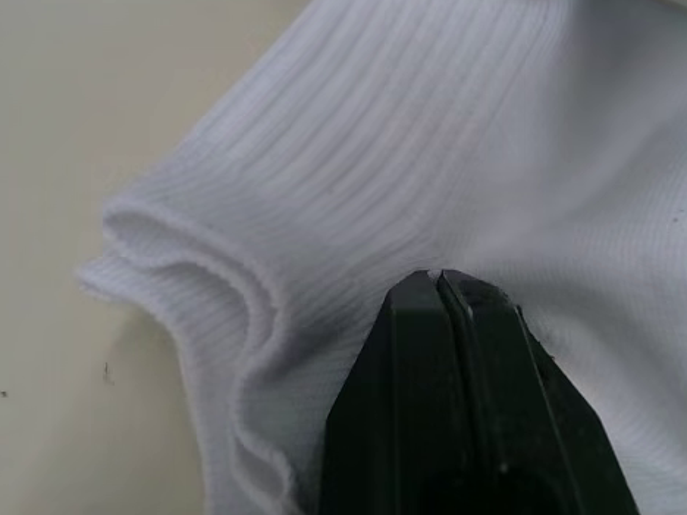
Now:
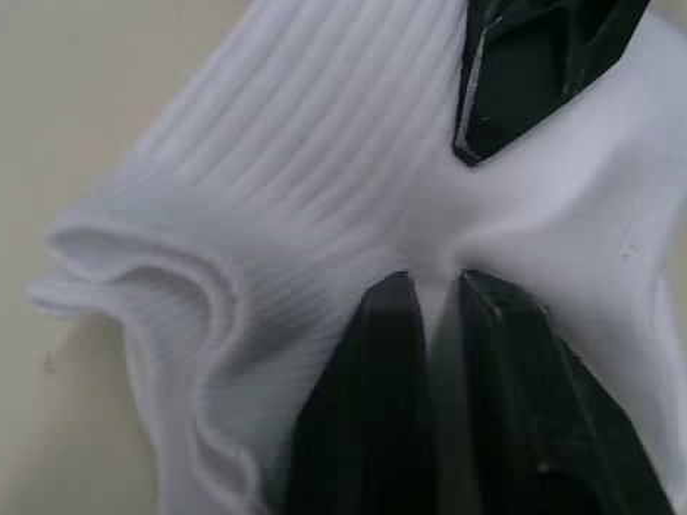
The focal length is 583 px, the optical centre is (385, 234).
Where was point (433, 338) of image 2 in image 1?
hidden
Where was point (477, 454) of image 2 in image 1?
on the gripper
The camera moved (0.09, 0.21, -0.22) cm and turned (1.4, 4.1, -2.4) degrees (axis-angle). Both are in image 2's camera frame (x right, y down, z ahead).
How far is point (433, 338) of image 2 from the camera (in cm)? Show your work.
Same point in image 1: hidden, so can't triangulate
Depth ≈ 8.9 cm
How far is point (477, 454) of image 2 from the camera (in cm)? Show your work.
Same point in image 1: it moves with the camera, so can't triangulate
Depth ≈ 7.1 cm
